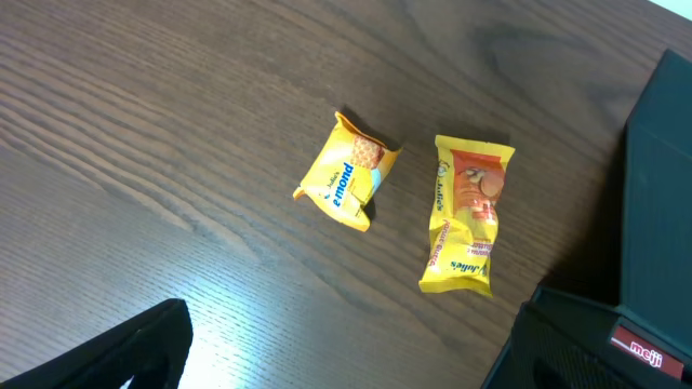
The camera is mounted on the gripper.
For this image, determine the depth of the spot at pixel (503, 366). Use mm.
285 mm.

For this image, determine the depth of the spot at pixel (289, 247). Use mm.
282 mm.

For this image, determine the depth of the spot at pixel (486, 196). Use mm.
261 mm.

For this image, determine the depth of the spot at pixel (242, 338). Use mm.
276 mm.

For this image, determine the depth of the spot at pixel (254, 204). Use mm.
283 mm.

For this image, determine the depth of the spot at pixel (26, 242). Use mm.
272 mm.

